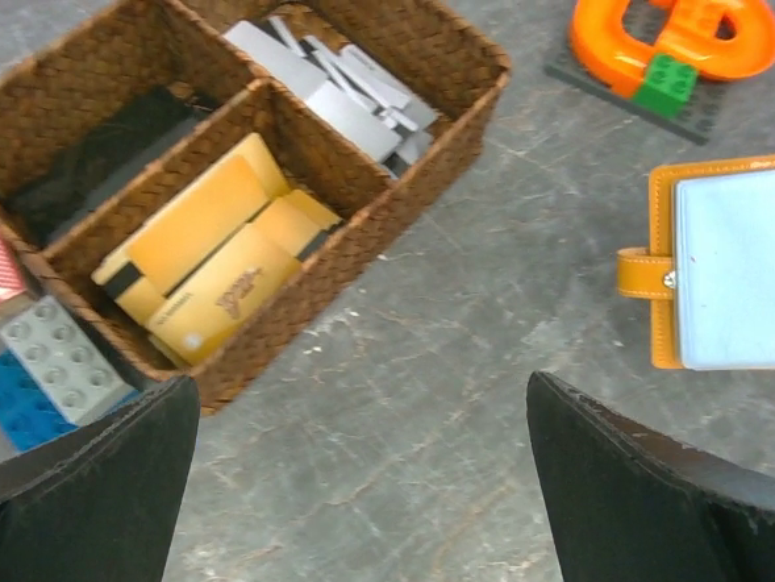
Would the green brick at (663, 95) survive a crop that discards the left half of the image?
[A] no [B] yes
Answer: [B]
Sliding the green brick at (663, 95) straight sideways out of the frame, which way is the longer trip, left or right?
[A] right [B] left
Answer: [B]
